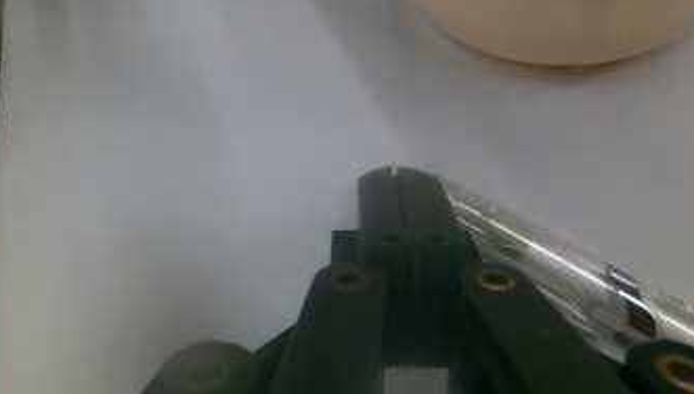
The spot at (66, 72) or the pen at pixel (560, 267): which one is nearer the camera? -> The pen at pixel (560, 267).
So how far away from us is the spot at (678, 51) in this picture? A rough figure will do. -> Around 0.13 m.
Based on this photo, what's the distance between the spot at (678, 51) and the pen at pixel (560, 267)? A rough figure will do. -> Around 0.09 m.
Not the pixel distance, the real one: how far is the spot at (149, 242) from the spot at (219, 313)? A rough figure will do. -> Around 0.03 m.
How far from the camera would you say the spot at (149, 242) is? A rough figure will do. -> Around 0.12 m.
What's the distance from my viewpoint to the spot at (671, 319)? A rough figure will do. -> Around 0.08 m.
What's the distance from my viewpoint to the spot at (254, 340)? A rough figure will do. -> Around 0.11 m.
